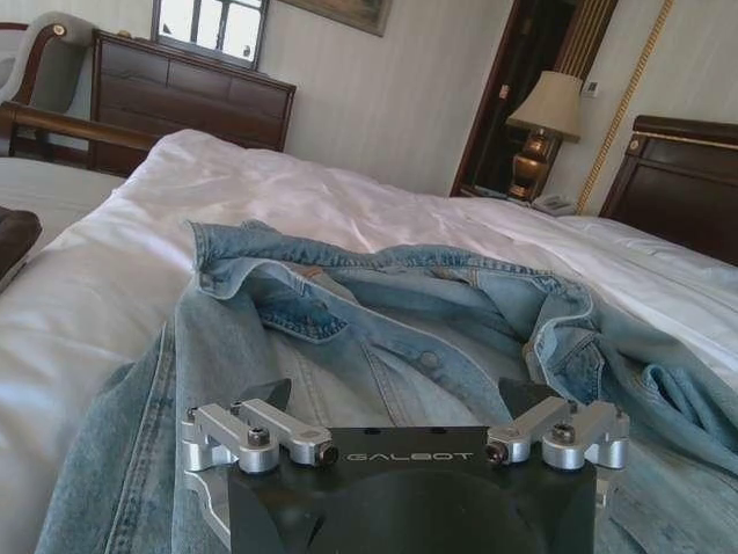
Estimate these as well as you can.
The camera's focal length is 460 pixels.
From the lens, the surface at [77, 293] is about fifteen inches away.
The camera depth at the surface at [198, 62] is one hundred nine inches.
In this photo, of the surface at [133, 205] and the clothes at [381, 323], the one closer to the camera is the clothes at [381, 323].
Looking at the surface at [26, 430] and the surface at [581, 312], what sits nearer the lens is the surface at [26, 430].
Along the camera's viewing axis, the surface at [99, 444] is ten inches out.
